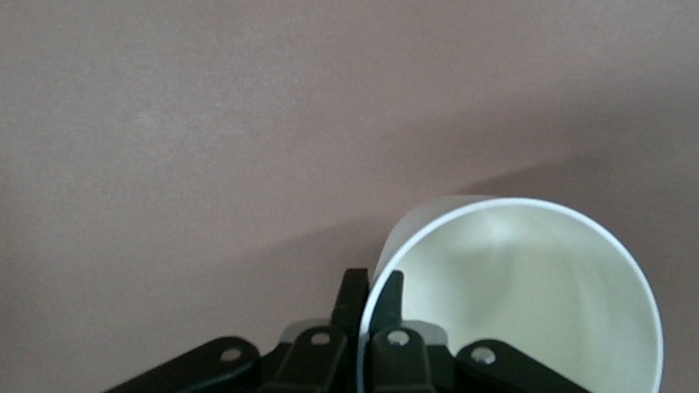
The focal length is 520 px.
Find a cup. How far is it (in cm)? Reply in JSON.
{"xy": [522, 271], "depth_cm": 20.2}
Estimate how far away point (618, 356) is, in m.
0.152
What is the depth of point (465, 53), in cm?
26.6
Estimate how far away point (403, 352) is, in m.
0.113
